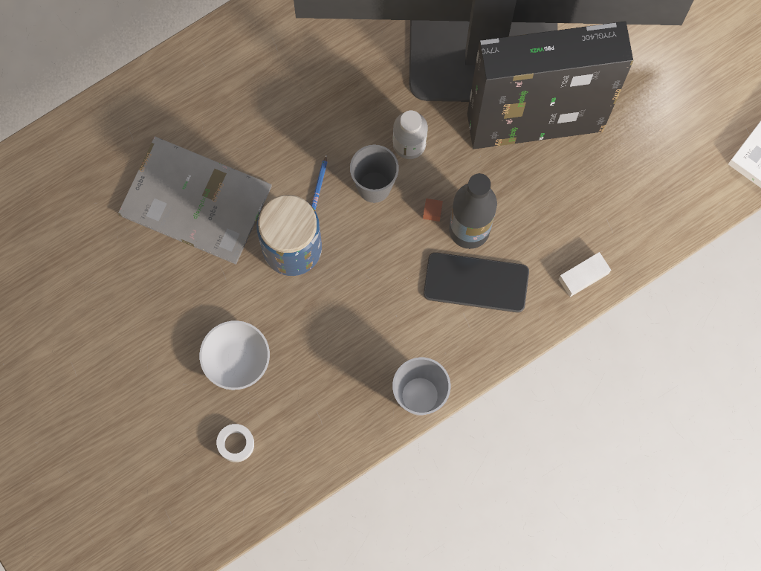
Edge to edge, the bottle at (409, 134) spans 0.05 meters.
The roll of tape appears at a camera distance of 2.35 meters.
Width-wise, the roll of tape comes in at 0.05 meters.
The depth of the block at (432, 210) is 2.41 meters.
